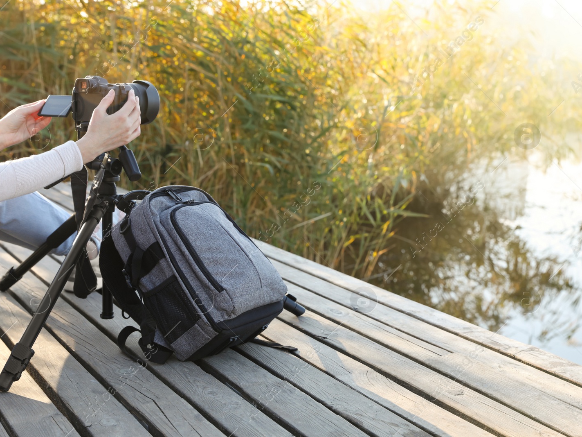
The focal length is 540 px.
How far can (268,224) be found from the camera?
296cm

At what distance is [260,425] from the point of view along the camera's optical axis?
110cm

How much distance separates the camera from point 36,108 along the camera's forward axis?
4.44 feet

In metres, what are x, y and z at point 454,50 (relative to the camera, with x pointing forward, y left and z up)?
(3.98, -1.20, 1.24)

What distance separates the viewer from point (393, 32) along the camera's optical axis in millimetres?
3680

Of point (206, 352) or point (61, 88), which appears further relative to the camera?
point (61, 88)

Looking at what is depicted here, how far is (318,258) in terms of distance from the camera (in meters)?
3.04

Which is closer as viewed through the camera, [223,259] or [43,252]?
[223,259]

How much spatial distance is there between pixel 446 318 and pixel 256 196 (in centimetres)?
152

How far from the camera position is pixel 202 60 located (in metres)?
2.92

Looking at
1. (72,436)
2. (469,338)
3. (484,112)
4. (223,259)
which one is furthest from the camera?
(484,112)

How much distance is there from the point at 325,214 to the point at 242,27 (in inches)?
43.6

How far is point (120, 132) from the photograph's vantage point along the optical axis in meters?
1.19

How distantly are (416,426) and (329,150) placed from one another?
210 centimetres

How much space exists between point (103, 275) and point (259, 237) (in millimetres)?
1639

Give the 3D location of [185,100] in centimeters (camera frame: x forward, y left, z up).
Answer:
(292, 57, 64)

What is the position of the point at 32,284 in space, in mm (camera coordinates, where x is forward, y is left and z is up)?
(1750, 846, -215)

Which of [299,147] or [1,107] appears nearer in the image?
[299,147]

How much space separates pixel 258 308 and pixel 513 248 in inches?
116

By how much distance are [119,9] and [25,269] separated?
1.94 m

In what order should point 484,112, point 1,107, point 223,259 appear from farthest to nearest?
1. point 484,112
2. point 1,107
3. point 223,259

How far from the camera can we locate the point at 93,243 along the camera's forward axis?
1686 millimetres

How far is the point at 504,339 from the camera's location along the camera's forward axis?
5.02ft
